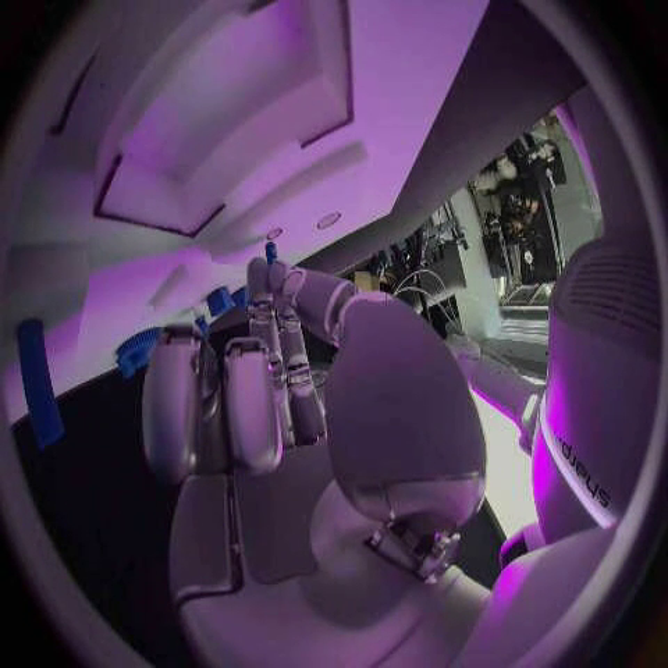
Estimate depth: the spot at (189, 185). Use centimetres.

3.8 centimeters

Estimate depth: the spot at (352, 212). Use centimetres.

16.6 centimeters

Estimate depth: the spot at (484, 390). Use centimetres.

38.7 centimeters

